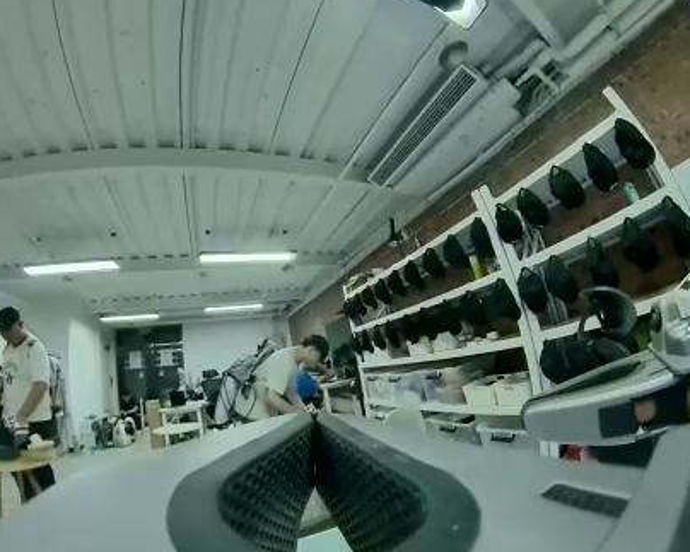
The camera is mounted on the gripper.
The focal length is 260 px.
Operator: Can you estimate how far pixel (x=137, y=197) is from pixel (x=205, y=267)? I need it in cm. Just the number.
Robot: 164
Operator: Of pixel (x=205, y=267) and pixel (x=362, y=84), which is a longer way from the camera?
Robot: pixel (x=205, y=267)
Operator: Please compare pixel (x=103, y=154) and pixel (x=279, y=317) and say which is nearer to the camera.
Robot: pixel (x=103, y=154)
